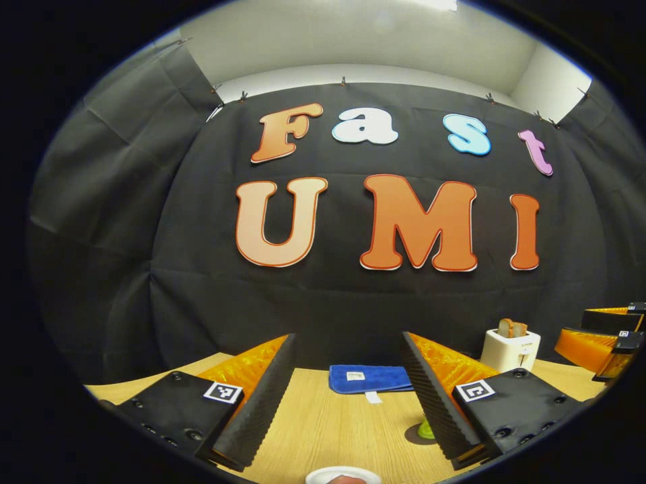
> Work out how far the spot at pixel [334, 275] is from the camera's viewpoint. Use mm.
About 602 millimetres
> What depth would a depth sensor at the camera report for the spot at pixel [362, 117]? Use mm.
About 698 millimetres
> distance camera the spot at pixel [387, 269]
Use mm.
About 571 millimetres
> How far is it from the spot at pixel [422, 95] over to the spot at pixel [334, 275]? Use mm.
About 944 millimetres
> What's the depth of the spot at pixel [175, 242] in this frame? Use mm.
About 630 millimetres
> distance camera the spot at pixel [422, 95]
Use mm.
About 665 millimetres
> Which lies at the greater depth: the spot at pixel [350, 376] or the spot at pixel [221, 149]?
The spot at pixel [221, 149]
